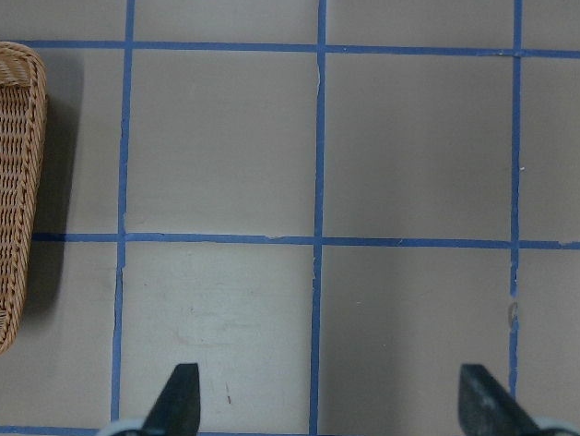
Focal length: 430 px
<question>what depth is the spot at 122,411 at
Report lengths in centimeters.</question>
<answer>approximately 52.0 centimeters</answer>
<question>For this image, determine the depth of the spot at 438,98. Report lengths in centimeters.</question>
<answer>approximately 52.9 centimeters</answer>
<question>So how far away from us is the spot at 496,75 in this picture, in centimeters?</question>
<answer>approximately 52.9 centimeters</answer>
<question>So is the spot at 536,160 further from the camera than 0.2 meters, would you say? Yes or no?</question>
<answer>yes</answer>
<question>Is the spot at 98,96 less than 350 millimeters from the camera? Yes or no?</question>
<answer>no</answer>
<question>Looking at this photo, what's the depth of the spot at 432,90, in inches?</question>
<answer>approximately 20.9 inches</answer>
